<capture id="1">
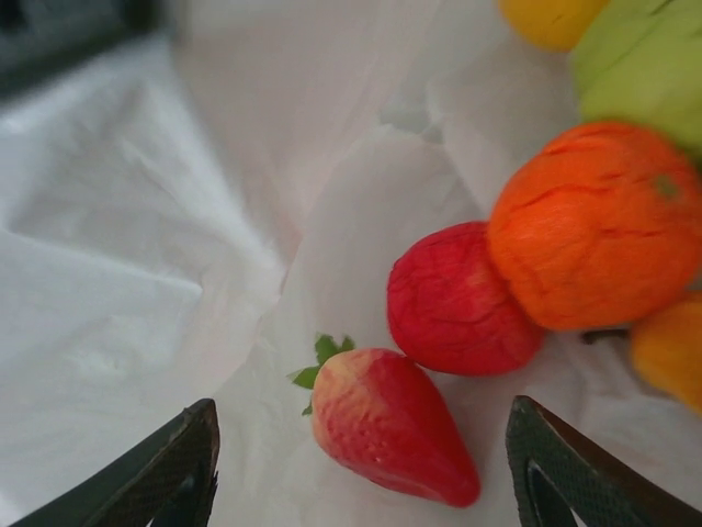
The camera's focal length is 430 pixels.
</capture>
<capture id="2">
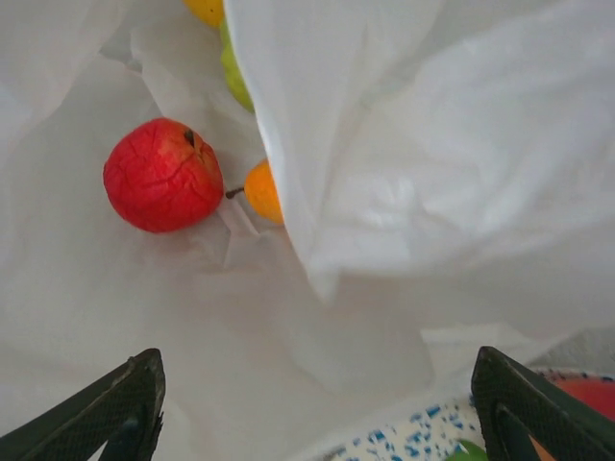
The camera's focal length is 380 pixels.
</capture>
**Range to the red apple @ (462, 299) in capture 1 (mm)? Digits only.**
147

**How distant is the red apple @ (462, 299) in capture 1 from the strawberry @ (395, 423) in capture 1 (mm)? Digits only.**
51

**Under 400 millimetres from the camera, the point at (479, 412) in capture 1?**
yes

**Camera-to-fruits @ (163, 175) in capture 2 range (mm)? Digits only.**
191

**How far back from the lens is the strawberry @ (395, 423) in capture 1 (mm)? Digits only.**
154

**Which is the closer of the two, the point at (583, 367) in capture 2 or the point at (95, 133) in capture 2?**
point at (583, 367) in capture 2

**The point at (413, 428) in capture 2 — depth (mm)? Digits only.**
174

